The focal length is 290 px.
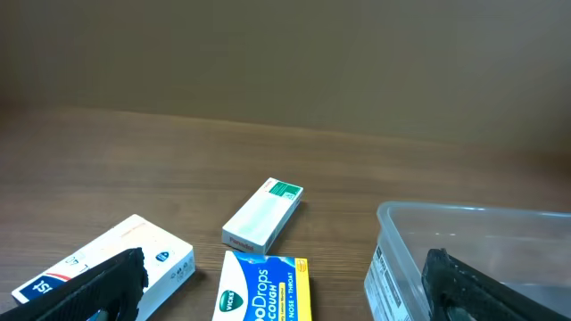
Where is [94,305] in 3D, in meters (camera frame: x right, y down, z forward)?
(-0.047, 0.036, 0.071)

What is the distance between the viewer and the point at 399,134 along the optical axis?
64.7 cm

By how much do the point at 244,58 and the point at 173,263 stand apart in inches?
16.20

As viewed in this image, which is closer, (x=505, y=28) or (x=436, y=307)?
(x=436, y=307)

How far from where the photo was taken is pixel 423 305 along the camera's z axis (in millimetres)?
163

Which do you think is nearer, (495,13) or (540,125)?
(495,13)

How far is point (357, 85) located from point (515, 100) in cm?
35.4

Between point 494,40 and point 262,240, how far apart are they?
58.7 centimetres

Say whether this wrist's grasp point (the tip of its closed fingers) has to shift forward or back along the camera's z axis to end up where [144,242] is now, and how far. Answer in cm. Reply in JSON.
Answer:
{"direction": "forward", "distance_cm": 16.2}

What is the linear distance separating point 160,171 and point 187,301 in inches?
8.74

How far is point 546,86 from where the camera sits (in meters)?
0.607

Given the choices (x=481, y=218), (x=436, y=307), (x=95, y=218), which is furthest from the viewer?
(x=95, y=218)

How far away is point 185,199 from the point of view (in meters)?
0.375

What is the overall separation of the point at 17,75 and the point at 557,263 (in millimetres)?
864

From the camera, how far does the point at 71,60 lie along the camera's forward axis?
0.529 meters

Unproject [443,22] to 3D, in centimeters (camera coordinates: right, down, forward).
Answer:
(29.1, -25.5, 52.9)

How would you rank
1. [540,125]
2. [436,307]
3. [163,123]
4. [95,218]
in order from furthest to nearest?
[540,125] → [163,123] → [95,218] → [436,307]

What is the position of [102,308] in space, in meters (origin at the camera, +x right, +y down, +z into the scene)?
(-0.048, 0.038, 0.074)

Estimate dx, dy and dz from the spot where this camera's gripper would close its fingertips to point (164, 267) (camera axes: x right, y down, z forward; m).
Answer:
(-0.100, 0.055, 0.143)

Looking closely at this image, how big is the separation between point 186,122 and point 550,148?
33.19 inches

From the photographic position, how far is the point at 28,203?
0.333m

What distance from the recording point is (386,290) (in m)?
0.227

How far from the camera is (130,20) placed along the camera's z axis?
0.500 metres

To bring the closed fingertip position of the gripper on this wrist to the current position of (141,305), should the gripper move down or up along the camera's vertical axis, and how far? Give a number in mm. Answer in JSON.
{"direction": "down", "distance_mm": 77}

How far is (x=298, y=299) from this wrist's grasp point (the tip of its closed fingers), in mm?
162

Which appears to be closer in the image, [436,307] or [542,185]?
[436,307]

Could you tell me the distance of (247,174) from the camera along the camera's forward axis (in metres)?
0.445
